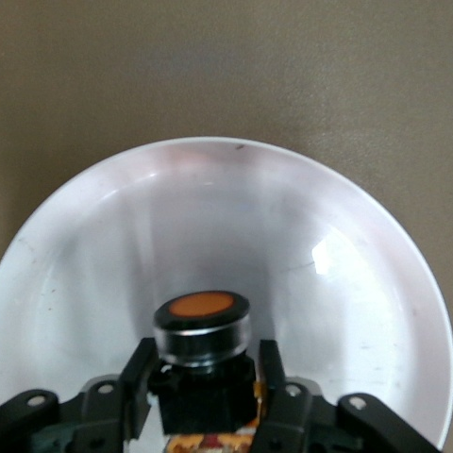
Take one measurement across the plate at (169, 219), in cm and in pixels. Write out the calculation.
True size: about 16.8 cm
Edge pixels: (0, 264), (443, 301)
Apparent size = sqrt((443 - 0)^2 + (301 - 264)^2) = 445 px
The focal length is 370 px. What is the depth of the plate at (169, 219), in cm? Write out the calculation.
Distance from the camera = focal length * true size / apparent size = 370 * 16.8 / 445 = 14.0 cm
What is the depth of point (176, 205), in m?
0.15
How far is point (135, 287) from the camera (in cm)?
15.6
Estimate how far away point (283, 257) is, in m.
0.15
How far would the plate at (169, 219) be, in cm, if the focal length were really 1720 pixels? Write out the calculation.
Distance from the camera = focal length * true size / apparent size = 1720 * 16.8 / 445 = 64.9 cm
